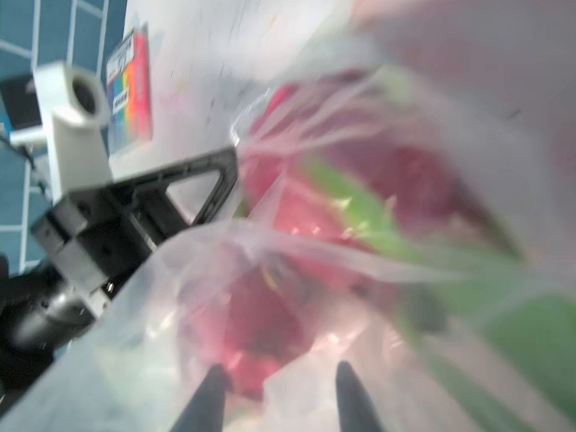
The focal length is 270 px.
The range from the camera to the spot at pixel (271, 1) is 230 mm.
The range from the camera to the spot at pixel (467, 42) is 152 mm.
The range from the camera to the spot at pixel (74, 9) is 390 mm.
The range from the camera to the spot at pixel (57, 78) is 149 mm.
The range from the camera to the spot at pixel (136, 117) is 341 mm.
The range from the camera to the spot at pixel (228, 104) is 259 mm.
